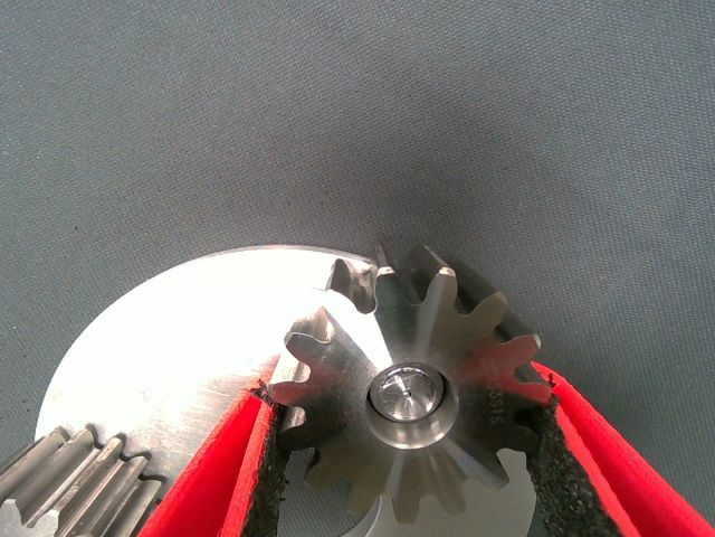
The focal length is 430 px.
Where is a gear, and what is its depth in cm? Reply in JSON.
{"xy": [408, 402], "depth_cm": 7.7}
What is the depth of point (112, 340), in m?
0.105
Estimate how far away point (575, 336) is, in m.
0.115
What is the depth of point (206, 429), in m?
0.110
